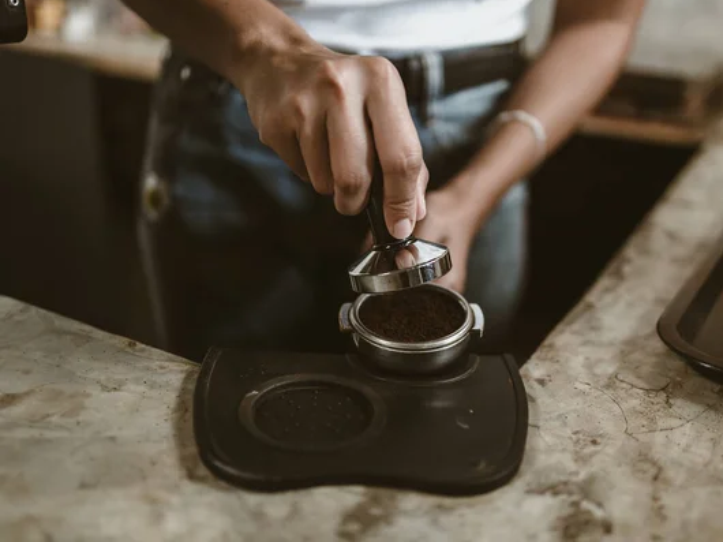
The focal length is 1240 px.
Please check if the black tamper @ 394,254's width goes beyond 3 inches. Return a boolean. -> False
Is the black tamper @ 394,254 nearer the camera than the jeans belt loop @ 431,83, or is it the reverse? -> The black tamper
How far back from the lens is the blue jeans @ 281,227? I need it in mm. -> 996 millimetres
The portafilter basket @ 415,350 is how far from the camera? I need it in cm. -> 74.6 centimetres
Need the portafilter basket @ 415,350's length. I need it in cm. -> 8.5 centimetres
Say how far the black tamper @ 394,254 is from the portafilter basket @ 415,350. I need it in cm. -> 5.9 centimetres
